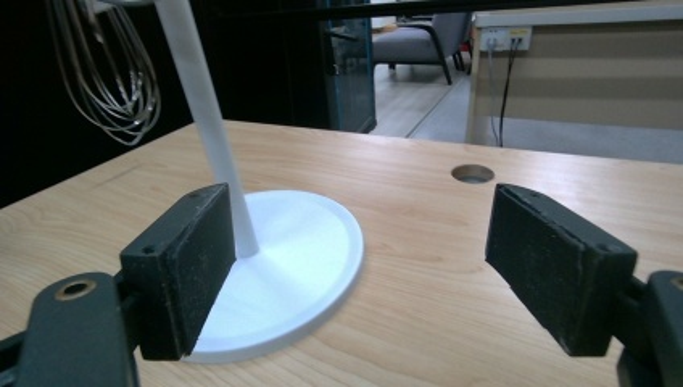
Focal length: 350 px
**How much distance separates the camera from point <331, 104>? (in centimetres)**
164.3 centimetres

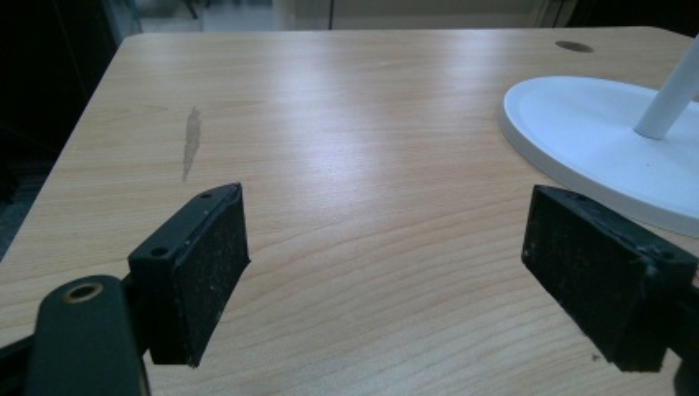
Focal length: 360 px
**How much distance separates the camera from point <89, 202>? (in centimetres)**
18.3 centimetres

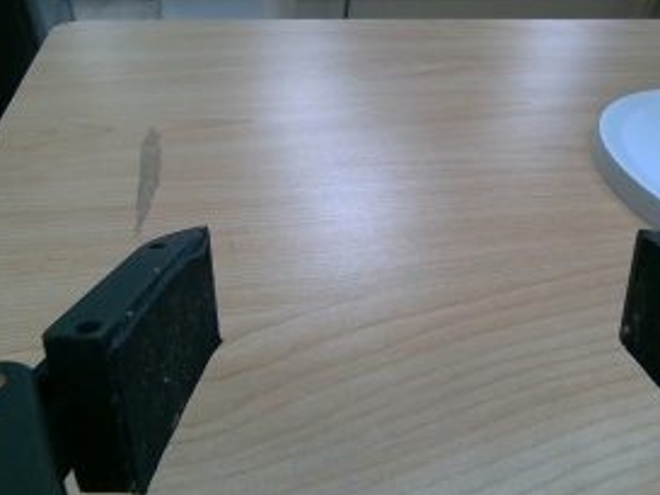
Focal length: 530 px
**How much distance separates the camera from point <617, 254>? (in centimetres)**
20.8 centimetres

